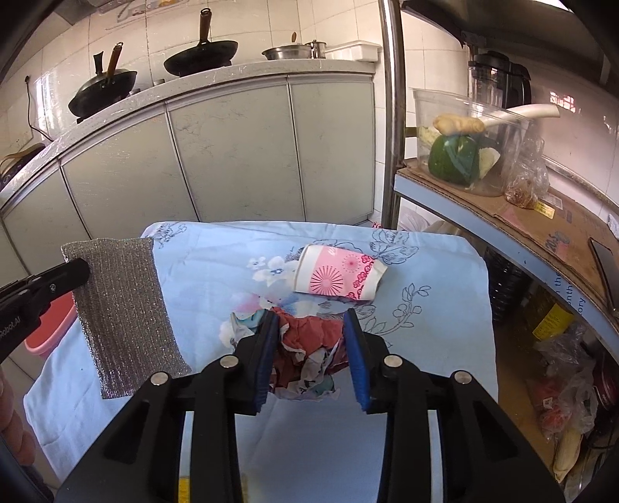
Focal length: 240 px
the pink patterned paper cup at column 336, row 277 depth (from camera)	22.2 centimetres
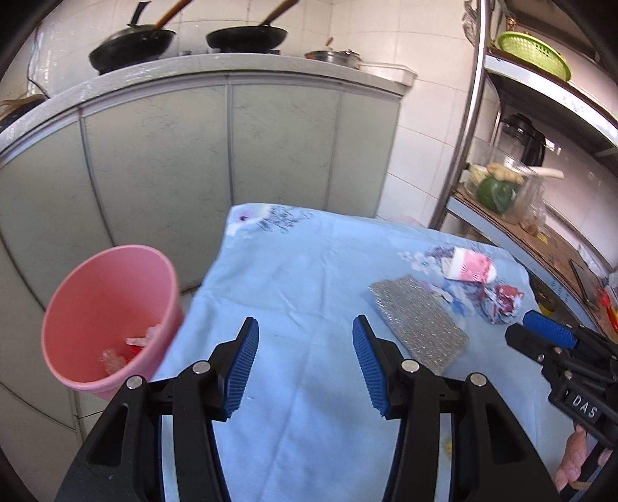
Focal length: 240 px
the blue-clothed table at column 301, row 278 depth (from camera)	28.5 centimetres
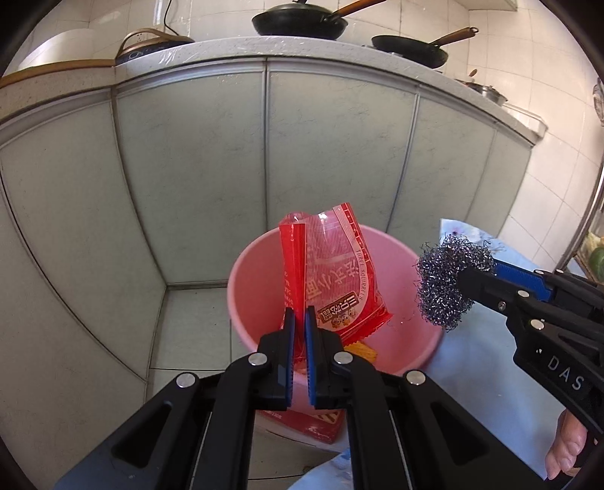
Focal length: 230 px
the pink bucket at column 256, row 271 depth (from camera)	27.6 centimetres
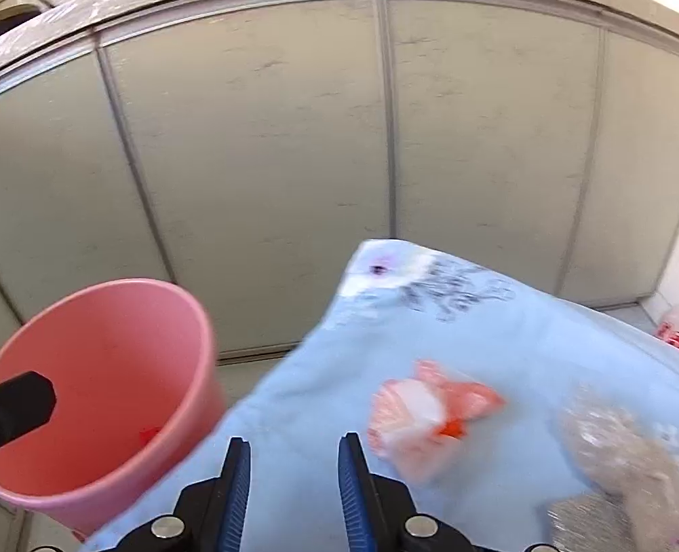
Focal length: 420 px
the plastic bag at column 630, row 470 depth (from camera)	15.8 centimetres
